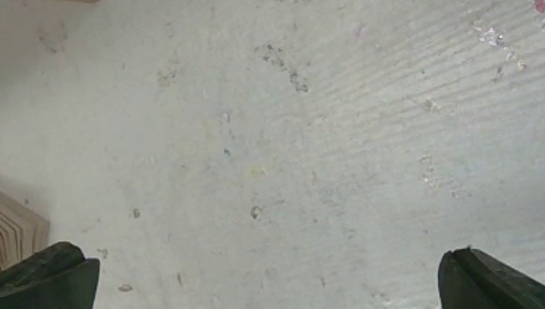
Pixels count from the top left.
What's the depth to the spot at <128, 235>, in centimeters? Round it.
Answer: I'd say 35 cm.
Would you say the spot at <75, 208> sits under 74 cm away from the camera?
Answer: yes
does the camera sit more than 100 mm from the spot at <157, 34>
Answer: yes
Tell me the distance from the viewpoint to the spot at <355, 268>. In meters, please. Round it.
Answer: That's 0.27 m.
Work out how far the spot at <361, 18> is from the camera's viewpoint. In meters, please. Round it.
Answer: It's roughly 0.26 m from the lens.
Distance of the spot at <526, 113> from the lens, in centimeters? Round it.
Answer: Maybe 23 cm.
